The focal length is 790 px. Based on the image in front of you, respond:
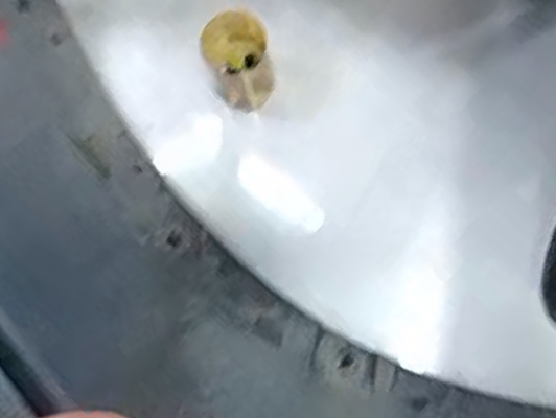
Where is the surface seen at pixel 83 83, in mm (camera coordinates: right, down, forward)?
(-161, -104, 643)

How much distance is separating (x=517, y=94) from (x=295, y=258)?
229mm

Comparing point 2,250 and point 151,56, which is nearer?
point 2,250

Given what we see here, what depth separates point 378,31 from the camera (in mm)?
666

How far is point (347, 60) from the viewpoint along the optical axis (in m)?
0.66

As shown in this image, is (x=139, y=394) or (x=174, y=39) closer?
(x=139, y=394)

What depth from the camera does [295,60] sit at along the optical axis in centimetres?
66.9

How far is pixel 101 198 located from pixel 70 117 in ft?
0.24

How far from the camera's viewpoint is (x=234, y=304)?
618 mm

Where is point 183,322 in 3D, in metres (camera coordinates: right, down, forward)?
(-0.073, 0.087, 0.618)

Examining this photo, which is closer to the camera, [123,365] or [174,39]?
[123,365]

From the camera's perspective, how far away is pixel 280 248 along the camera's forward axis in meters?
0.62

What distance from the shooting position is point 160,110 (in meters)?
0.65

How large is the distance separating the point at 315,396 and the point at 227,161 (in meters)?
0.20

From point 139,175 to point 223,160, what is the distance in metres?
0.07

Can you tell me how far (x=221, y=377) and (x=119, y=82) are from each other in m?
0.26

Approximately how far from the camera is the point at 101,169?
2.063 feet

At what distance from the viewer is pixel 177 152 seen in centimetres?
63.7

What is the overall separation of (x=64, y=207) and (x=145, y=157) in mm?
75

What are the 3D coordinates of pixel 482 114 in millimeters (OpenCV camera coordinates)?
(168, -78, 648)

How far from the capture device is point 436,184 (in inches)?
25.10
